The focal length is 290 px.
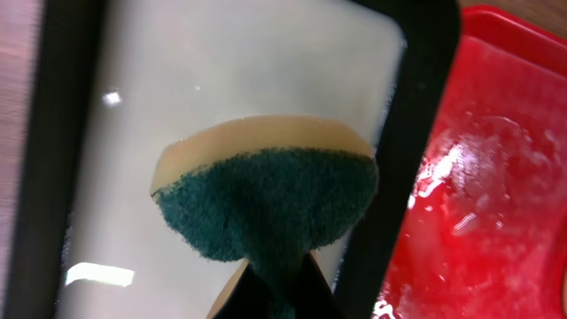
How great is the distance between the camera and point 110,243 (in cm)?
16.6

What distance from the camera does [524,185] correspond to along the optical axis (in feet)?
0.773

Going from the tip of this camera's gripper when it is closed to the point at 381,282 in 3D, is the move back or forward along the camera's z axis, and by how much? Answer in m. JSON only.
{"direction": "forward", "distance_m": 0.075}

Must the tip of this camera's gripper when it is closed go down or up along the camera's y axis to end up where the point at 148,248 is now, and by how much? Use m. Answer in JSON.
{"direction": "down", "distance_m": 0.019}

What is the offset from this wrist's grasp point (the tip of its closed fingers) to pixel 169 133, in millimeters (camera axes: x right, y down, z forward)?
(-64, -49, 67)

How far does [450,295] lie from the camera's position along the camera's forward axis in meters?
0.241

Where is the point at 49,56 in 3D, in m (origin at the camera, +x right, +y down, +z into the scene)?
(-0.094, -0.042, 0.114)

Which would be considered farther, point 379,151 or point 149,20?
point 379,151

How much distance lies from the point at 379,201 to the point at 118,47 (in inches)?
6.79

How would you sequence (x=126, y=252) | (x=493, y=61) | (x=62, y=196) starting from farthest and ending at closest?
1. (x=493, y=61)
2. (x=126, y=252)
3. (x=62, y=196)

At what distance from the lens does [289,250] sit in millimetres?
74

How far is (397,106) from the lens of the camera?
0.182m

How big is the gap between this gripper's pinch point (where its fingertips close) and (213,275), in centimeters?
10.9

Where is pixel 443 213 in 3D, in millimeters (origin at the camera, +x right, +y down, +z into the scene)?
(123, 41, 221)

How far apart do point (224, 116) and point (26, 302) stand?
0.434ft

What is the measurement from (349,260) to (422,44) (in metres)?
0.145

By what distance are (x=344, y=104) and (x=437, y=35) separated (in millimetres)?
63

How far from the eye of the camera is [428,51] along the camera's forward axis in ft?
0.543

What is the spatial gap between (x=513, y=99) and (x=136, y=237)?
11.07 inches

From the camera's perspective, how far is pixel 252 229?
7.3 centimetres

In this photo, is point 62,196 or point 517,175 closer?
point 62,196

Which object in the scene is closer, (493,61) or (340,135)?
(340,135)

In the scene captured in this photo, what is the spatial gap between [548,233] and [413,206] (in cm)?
14.9

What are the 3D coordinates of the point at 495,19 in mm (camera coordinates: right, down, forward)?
(136, -91, 182)

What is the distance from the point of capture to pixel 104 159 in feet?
0.515

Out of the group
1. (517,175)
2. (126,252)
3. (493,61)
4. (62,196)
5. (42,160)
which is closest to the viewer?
(42,160)

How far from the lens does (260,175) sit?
0.071 m
